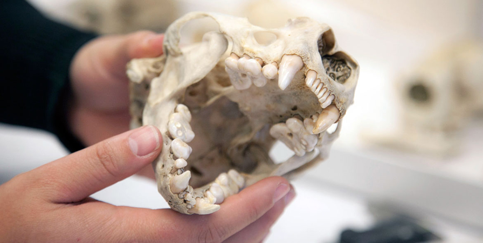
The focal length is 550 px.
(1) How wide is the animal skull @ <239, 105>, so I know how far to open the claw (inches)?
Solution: About 4.3 in.
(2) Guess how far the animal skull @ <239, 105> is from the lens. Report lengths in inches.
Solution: It's roughly 11.1 in from the lens.
